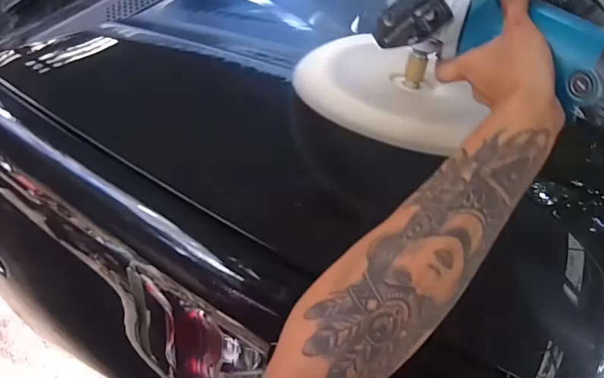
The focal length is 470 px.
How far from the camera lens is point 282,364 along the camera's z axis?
0.266 meters

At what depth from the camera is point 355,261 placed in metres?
0.284

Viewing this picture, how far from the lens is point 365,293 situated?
0.269m

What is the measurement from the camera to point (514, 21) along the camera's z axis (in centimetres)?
30.1

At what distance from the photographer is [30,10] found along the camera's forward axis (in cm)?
46.3

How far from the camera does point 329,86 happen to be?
0.423 m

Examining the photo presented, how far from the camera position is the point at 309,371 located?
256 mm

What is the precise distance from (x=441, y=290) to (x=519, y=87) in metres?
0.147

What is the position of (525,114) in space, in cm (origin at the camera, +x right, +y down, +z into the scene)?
(14.8, -5.0, 28.0)

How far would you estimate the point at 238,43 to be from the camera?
48.6 centimetres

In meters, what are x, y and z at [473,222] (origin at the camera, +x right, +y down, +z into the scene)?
(0.106, 0.021, 0.275)

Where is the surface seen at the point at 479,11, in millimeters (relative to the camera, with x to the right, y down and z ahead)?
(143, -145, 339)

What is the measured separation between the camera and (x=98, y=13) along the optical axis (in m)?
0.484
